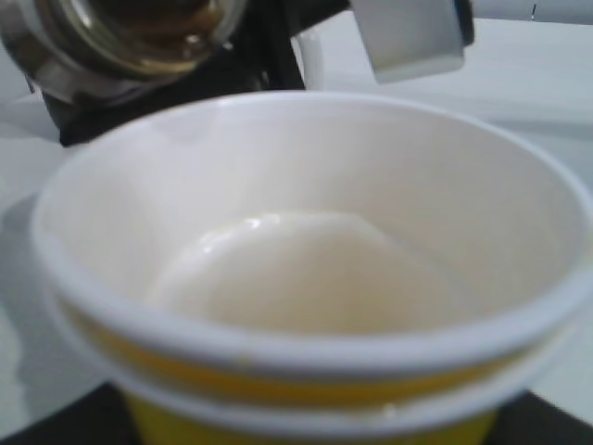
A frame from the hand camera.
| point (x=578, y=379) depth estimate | 0.15 meters |
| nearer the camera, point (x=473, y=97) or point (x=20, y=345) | Point (x=20, y=345) |
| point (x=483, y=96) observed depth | 0.37 meters |
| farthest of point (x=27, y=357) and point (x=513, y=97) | Point (x=513, y=97) |
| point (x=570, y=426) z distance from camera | 0.07 meters |
